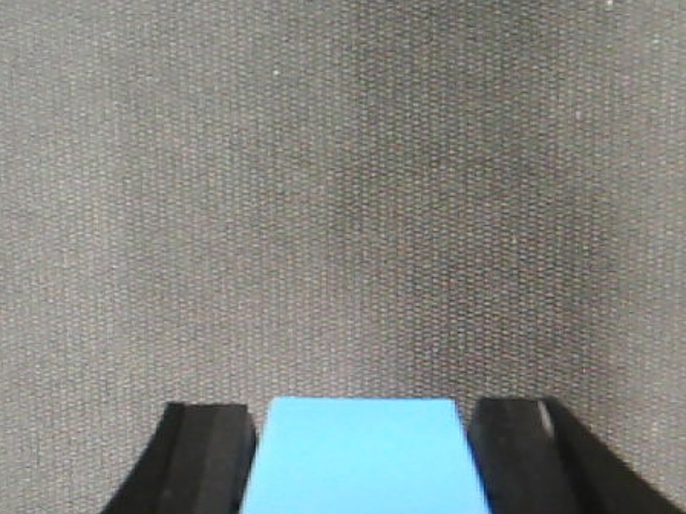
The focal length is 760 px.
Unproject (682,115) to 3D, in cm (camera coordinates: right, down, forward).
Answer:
(8.8, -3.7, 19.6)

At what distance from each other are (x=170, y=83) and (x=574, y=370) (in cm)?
13.5

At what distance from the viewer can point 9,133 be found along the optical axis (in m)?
0.21

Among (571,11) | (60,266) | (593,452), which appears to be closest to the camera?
(593,452)

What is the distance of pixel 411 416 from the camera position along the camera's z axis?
105 mm

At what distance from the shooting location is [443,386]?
0.21m

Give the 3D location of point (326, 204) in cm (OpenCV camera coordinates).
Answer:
(-0.4, -1.4, 20.5)

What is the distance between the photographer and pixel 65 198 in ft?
0.70

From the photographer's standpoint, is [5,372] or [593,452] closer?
[593,452]

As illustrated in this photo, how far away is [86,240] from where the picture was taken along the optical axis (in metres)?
0.21

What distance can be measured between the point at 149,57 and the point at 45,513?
0.432ft

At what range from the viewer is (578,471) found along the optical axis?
0.09 metres

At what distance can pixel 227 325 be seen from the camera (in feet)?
0.69

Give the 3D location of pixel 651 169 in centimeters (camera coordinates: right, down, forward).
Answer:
(8.1, -2.3, 19.8)

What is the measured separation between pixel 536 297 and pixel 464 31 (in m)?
0.07

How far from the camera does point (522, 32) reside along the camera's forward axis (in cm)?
19.6

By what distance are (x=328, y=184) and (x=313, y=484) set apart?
12.5 cm

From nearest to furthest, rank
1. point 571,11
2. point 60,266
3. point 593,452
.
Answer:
point 593,452 → point 571,11 → point 60,266

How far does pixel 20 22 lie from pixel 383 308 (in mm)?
126

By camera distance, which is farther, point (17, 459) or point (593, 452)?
point (17, 459)

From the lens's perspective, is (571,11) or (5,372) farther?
(5,372)

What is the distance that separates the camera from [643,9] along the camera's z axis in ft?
0.63

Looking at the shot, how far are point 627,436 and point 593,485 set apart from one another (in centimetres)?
13.2
